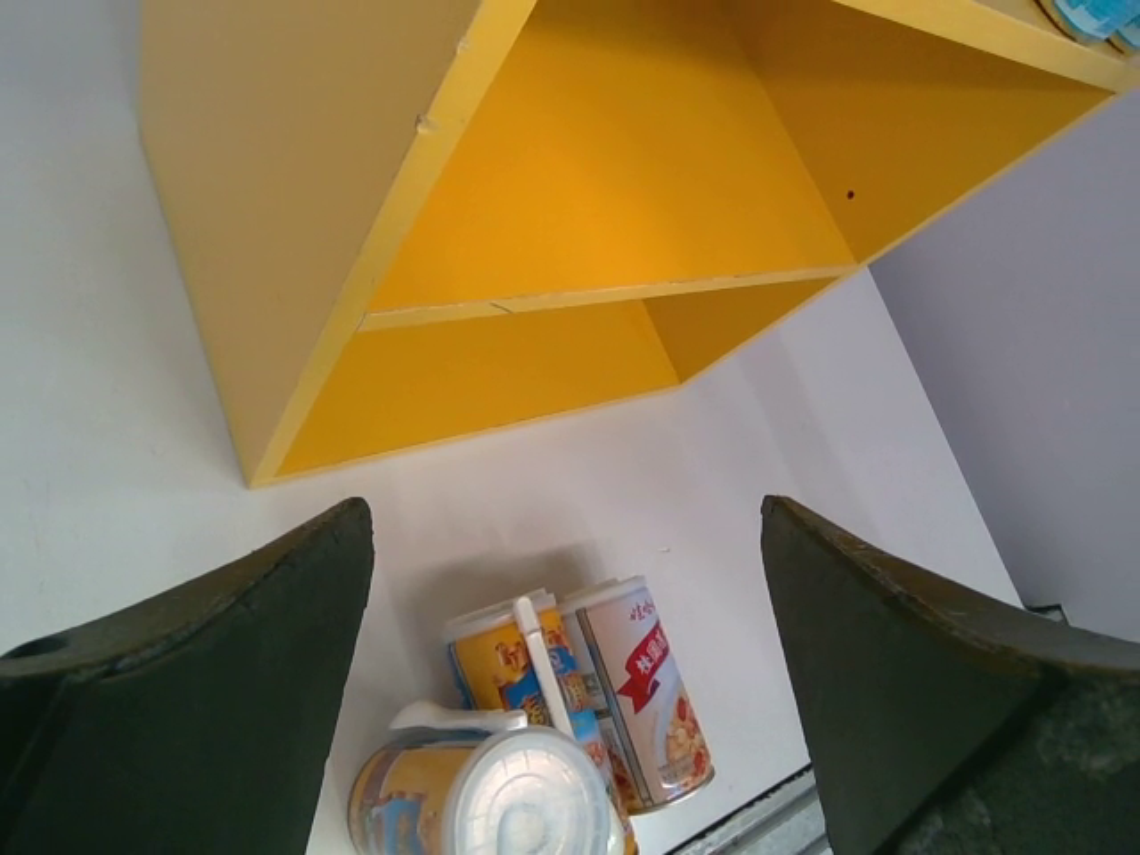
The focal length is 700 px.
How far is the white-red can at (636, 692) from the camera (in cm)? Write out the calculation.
Actual span ~ 12.2 cm
Endpoints: (600, 583), (673, 801)
Span in the image = sqrt((673 - 600)**2 + (801 - 583)**2) = 230 px
Depth = focal length * actual span / span in the image = 700 * 12.2 / 230 = 37.1 cm
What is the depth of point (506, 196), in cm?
29.1
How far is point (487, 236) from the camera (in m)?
0.277
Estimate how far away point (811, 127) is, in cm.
43.5
